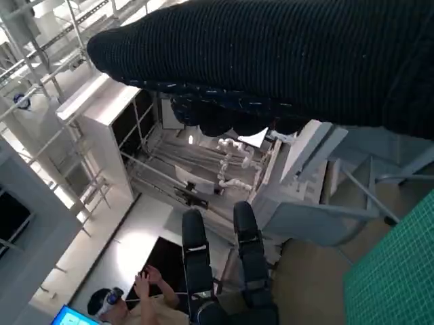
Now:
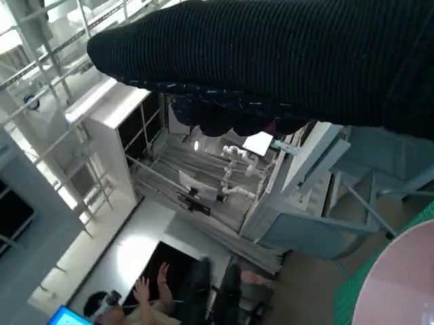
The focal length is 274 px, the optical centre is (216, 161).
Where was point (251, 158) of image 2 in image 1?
[247, 150]
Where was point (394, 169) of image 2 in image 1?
[390, 155]
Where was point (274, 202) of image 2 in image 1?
[271, 193]
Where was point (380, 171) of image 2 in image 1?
[377, 157]
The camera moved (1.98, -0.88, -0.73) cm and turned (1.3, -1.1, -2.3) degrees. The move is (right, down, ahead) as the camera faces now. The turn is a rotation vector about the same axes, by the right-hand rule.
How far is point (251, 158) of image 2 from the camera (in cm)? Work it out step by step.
In image 1: (247, 150)
Lens distortion: small
Without the rotation = (247, 150) rotated by (-1.3, 1.1, 2.3) degrees = (253, 158)
Parallax in x = 253 − 251 = 2 px, too small to triangulate
Depth by eye ≈ 340.2 cm
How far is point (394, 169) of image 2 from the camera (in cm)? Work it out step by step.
In image 1: (390, 155)
Lens distortion: small
Without the rotation = (390, 155) rotated by (-1.3, 1.1, 2.3) degrees = (397, 168)
Parallax in x = 397 − 394 = 3 px, too small to triangulate
Depth by eye ≈ 178.4 cm
